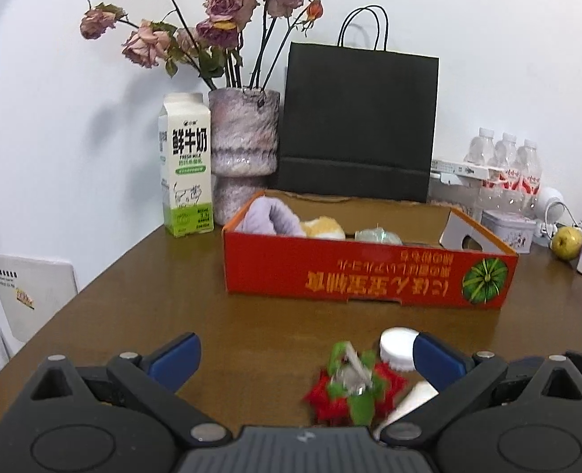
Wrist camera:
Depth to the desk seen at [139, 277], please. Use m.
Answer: ~0.379 m
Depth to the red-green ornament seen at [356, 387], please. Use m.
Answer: ~0.177 m
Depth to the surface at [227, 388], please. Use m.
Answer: ~0.221 m
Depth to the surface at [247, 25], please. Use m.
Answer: ~0.565 m
